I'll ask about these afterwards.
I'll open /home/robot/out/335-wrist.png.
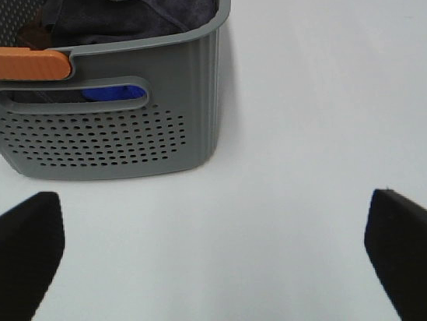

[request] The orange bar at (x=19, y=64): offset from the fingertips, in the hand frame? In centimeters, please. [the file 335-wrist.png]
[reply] Left 13.6 centimetres / up 1.1 centimetres / forward 16.8 centimetres
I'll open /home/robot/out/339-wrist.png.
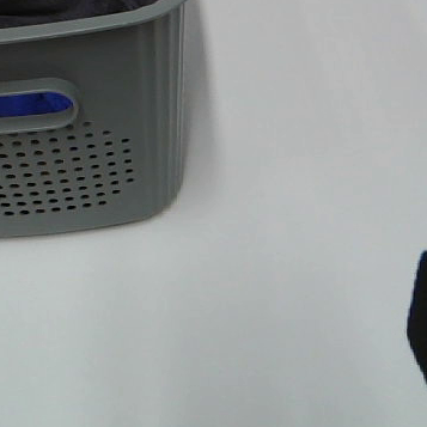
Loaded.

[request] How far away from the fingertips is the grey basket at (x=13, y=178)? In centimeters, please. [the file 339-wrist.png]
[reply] 26.1 centimetres
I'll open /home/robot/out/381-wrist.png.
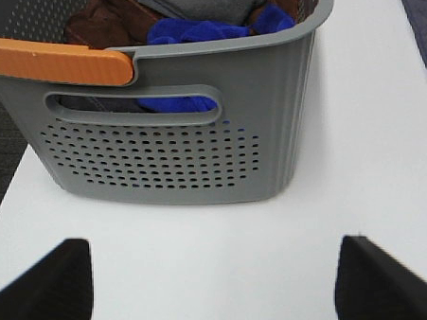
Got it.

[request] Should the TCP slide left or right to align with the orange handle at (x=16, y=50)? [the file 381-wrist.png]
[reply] Left
